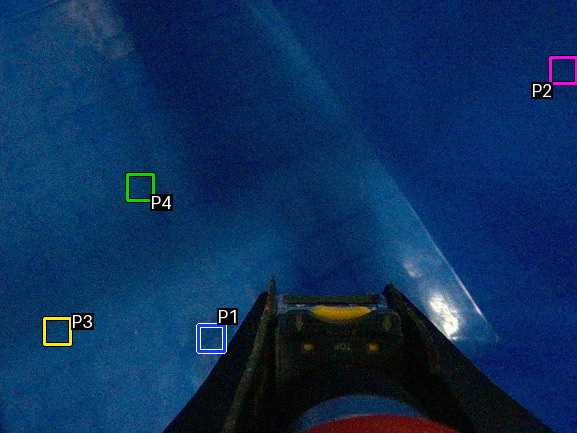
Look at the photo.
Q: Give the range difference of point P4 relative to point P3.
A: About 36 mm
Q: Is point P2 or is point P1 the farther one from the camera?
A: Point P1
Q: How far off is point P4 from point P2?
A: About 246 mm
